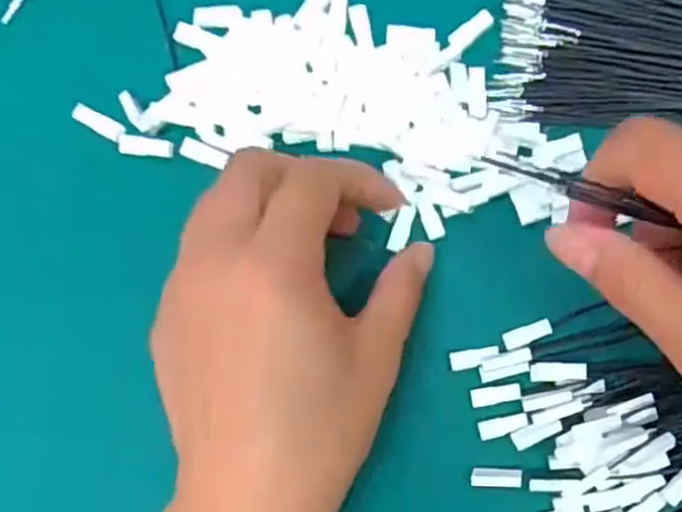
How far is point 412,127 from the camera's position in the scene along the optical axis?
29.7 cm

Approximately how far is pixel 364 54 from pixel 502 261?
10.0 centimetres

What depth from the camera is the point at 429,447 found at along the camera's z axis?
0.272 m

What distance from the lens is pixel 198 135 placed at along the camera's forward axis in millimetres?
318

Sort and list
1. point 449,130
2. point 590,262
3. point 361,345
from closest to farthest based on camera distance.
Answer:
point 590,262, point 361,345, point 449,130

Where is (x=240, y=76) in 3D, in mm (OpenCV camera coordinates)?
(-34, -67, 316)

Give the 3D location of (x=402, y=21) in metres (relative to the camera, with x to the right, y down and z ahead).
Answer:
(0.029, -0.092, 0.313)

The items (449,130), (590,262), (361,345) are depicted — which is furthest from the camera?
(449,130)

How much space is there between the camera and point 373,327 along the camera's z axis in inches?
9.82

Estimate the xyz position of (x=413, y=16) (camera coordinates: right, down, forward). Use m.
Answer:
(0.034, -0.095, 0.313)

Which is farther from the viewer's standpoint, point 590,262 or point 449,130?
point 449,130

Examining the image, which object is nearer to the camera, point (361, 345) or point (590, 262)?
point (590, 262)

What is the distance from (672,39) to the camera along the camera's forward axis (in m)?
0.279

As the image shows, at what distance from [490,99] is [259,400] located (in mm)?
155

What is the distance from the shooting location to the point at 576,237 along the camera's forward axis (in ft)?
0.671

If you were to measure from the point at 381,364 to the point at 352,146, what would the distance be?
0.100 meters

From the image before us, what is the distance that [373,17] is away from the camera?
0.316m

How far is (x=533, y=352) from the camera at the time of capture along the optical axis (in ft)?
0.879

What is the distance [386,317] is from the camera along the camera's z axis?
25.6 cm

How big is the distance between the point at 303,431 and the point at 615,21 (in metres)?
0.200

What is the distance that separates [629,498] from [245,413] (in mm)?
141

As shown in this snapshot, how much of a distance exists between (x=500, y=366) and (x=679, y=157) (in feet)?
0.380
